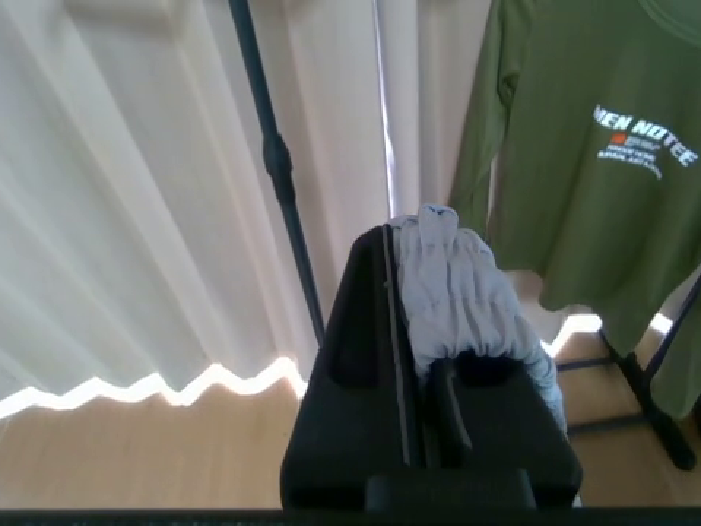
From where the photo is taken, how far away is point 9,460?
1.313 metres

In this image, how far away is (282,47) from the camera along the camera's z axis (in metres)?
0.726

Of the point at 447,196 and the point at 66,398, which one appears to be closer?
the point at 447,196

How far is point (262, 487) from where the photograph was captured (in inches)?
46.40

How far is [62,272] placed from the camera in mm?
1003

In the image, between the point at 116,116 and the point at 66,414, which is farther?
the point at 66,414

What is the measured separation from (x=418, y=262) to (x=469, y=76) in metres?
0.737

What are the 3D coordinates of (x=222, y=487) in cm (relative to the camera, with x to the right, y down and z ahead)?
(-31.7, 55.6, 119.2)

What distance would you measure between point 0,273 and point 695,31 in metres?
1.227

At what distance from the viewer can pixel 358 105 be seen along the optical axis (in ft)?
2.490

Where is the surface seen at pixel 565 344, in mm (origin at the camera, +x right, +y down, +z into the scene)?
(583, 220, 1284)

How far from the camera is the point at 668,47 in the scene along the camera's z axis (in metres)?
0.535

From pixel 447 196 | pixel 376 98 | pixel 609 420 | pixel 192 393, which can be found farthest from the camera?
pixel 192 393

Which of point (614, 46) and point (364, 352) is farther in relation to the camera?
point (614, 46)

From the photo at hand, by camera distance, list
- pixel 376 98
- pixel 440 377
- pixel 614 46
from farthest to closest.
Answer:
pixel 376 98, pixel 614 46, pixel 440 377

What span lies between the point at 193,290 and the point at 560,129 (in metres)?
0.800

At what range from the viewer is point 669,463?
3.433ft

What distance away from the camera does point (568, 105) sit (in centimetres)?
65.6

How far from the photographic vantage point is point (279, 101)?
2.553 ft

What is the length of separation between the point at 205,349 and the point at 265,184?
2.080ft

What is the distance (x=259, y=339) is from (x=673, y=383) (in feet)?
2.999

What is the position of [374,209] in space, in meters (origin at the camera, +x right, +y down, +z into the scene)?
(0.044, -0.101, 0.911)

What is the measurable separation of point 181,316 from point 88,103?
1.985 feet
